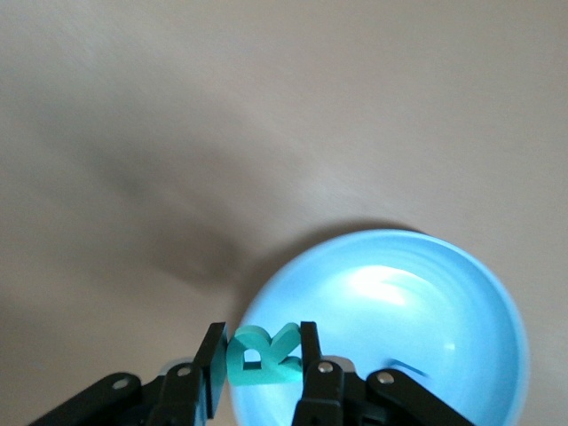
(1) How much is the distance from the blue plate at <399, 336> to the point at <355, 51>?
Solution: 19.9 centimeters
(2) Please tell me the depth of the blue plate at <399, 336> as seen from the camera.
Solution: 24.4 centimeters
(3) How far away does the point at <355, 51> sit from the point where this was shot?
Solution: 22.6 centimeters
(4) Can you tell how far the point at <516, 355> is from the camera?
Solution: 22.8 centimeters
